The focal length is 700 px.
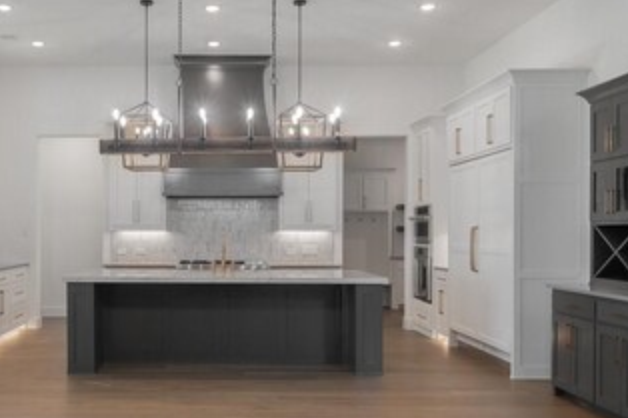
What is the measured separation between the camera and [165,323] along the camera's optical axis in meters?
6.38

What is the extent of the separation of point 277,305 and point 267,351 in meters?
0.44

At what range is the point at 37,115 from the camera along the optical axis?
8.83 m

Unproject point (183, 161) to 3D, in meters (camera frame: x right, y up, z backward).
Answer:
(-1.66, 0.60, -8.62)

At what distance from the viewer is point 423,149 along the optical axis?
30.1 ft

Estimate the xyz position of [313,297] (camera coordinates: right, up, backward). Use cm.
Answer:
(-3, -82, -650)

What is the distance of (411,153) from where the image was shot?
947cm

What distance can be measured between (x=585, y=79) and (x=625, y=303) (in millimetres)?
2489

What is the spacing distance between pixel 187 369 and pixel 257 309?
0.85m

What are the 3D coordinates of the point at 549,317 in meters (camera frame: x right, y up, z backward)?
(2.05, -0.96, -6.50)

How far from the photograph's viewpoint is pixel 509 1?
6.96 meters

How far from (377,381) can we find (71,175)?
612 cm

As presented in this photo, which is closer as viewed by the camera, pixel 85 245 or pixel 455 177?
pixel 455 177

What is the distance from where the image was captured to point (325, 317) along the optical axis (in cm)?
650

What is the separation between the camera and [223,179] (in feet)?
29.5

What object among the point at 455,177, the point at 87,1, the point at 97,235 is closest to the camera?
the point at 87,1

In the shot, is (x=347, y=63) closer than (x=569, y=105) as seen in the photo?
No

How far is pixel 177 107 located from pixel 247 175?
1264mm

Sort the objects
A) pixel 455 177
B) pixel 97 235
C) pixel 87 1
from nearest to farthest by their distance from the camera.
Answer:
pixel 87 1
pixel 455 177
pixel 97 235

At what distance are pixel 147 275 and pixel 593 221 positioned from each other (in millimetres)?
3701

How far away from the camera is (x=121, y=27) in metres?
7.25

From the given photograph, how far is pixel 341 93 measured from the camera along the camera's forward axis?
369 inches

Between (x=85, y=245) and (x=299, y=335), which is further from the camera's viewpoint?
(x=85, y=245)
